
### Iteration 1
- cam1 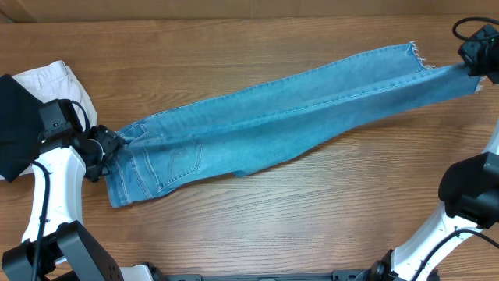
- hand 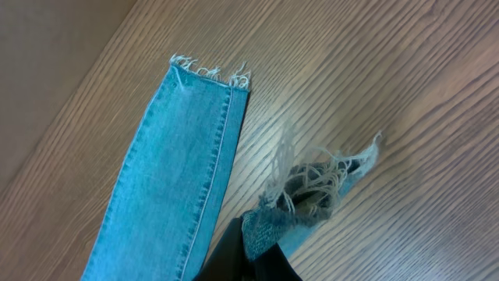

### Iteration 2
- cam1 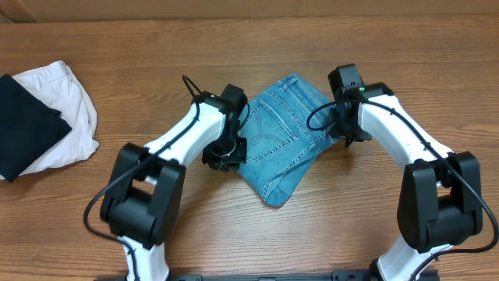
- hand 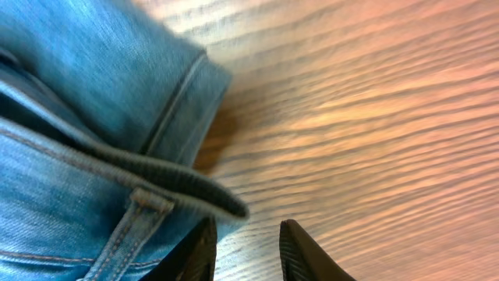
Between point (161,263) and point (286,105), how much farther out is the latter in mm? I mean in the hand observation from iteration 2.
About 82 mm
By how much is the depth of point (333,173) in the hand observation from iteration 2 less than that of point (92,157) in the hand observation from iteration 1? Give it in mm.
227 mm
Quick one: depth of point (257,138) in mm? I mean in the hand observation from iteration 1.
About 324 mm
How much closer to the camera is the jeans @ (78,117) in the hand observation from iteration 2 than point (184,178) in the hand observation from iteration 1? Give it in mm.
218 mm
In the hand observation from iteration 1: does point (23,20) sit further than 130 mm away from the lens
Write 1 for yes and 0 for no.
1
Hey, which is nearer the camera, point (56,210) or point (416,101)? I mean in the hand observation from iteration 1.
Point (416,101)
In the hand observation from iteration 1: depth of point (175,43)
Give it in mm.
About 348 mm
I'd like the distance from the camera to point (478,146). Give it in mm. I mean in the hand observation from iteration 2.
About 166 mm
